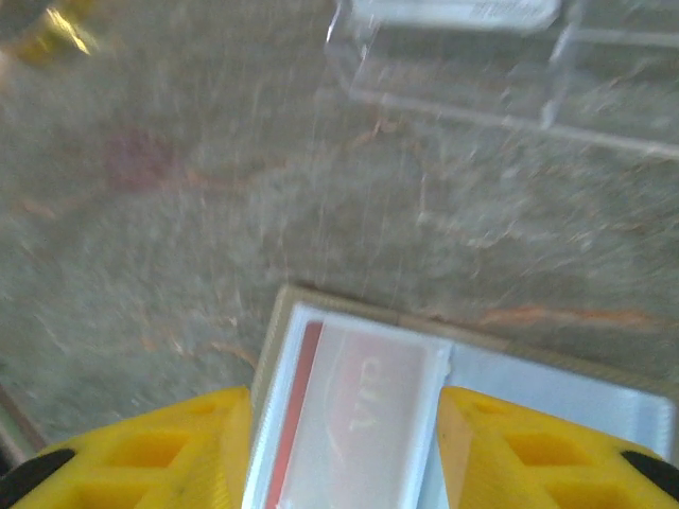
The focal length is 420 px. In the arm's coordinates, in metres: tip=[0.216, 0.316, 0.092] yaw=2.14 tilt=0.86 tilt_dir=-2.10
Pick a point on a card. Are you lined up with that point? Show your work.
Card: pixel (355, 425)
Where the gripper would land if lowered straight down: (432, 394)
Offset right in the picture ≈ -0.033 m
Offset up in the picture ≈ -0.012 m
Picture right, in the arm's axes = (cos(yaw), sin(yaw)) = (cos(2.14), sin(2.14)) = (-0.539, 0.842)
Picture up, in the arm's axes = (-sin(yaw), cos(yaw)) = (-0.842, -0.539)
Move = offset right × picture right + offset up × picture up = -0.033 × (-0.539, 0.842) + (-0.012) × (-0.842, -0.539) = (0.028, -0.021) m
New position = tip + move = (0.216, 0.316) + (0.028, -0.021) = (0.244, 0.295) m
Length of the move = √(0.028² + (-0.021)²) = 0.035 m
Lined up (within 0.02 m)? 0.035 ≥ 0.02, so no
